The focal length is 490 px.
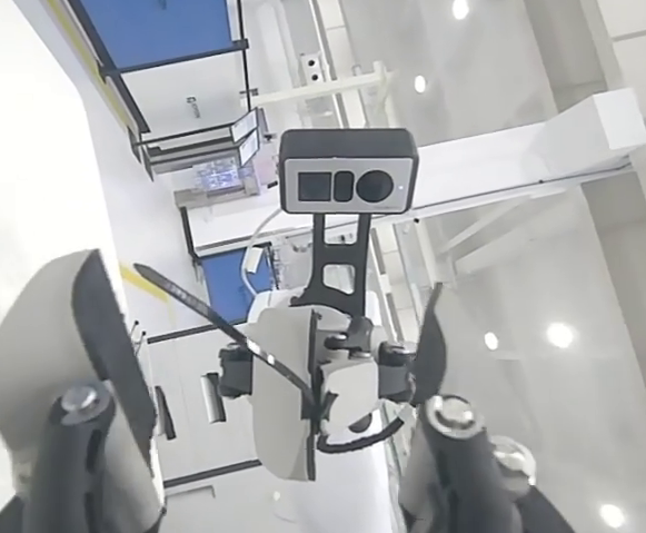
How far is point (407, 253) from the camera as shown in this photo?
5122mm

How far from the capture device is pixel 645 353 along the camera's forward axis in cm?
350.5

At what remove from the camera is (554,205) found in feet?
12.638

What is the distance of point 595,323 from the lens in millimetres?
3729

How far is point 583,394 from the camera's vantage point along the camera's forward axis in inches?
154.66

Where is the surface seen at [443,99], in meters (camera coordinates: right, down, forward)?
(1.014, -1.475, 4.518)

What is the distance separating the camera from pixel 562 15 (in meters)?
3.665

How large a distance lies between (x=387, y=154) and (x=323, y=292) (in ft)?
0.289

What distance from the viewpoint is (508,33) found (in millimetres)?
3776

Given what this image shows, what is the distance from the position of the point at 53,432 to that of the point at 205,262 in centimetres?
383.5

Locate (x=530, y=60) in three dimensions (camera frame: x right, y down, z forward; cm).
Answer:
(142.1, -145.2, 367.7)

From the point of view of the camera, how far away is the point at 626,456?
146.21 inches

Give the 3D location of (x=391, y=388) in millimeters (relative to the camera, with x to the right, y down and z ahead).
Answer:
(27, 53, 217)

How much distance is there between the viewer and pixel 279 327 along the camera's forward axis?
0.598 ft

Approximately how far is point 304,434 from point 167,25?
2567 millimetres

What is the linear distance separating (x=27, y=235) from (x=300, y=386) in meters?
0.351
